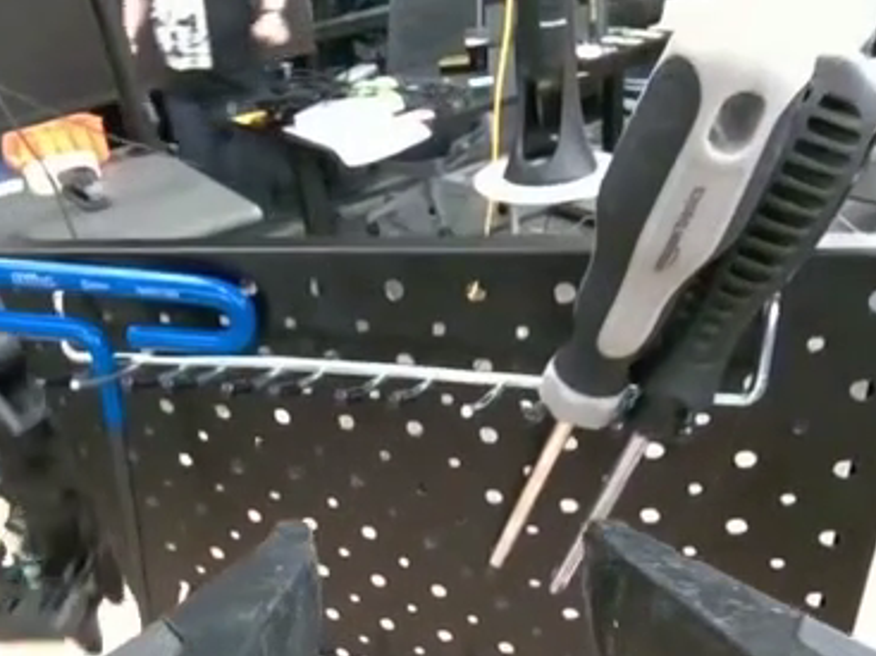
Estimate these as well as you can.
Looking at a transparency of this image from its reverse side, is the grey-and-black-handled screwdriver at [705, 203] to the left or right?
Left.
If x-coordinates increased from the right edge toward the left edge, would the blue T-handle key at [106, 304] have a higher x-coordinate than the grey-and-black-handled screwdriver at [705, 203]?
Yes.
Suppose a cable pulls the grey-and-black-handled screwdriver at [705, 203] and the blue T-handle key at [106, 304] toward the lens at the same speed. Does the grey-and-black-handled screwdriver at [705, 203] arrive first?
Yes.
